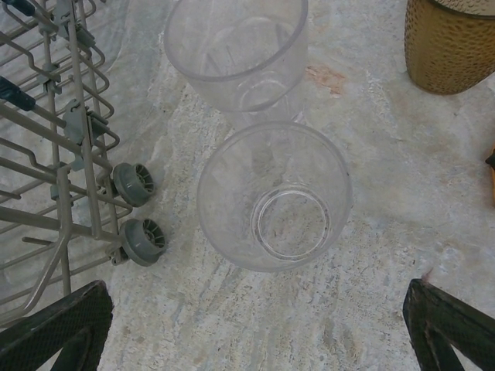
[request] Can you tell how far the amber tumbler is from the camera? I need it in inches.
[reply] Maybe 6.2 inches.
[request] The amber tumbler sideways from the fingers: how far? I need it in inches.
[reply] 4.0 inches right, approximately.
